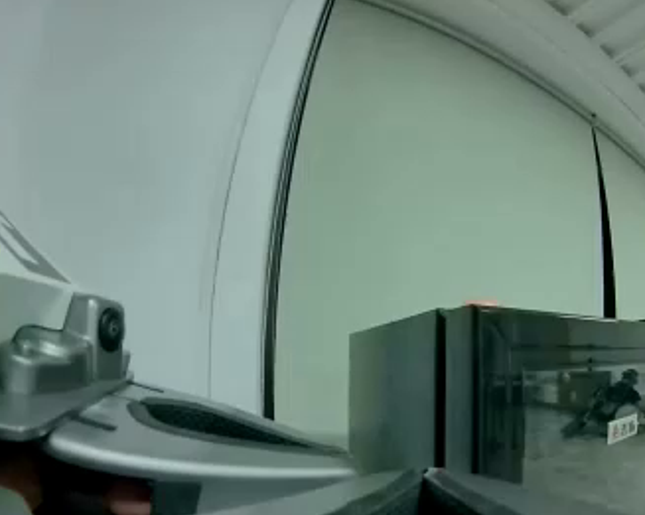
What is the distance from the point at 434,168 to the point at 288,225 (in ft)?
1.922

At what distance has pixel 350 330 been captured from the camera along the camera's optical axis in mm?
858

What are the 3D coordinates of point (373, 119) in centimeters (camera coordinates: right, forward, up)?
(16.2, 107.2, 50.7)

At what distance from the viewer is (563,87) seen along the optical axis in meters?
1.377

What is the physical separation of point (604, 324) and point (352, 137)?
0.992 meters

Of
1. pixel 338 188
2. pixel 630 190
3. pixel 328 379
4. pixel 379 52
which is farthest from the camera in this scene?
pixel 630 190

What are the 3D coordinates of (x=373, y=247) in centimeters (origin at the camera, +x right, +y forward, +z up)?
(15.8, 94.2, 3.3)

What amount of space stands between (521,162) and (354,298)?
1063 millimetres

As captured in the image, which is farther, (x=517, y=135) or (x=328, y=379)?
(x=517, y=135)

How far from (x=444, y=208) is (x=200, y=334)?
877 mm

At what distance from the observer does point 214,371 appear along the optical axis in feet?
2.032

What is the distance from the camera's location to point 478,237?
104.2 centimetres

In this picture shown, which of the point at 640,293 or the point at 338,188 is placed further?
the point at 640,293

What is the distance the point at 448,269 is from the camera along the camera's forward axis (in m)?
0.983

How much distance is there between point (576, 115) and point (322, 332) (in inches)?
81.96

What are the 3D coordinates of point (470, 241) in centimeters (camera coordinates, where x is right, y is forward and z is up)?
(54.2, 102.8, 7.5)

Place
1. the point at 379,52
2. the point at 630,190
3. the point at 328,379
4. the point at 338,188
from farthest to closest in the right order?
the point at 630,190 → the point at 379,52 → the point at 338,188 → the point at 328,379

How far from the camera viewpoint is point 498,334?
0.501 feet

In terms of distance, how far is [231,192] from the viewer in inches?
28.14

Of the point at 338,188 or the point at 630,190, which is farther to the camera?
the point at 630,190

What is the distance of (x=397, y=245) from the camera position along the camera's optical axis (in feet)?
3.156

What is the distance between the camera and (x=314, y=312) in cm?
85.3

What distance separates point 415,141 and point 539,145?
2.571 feet
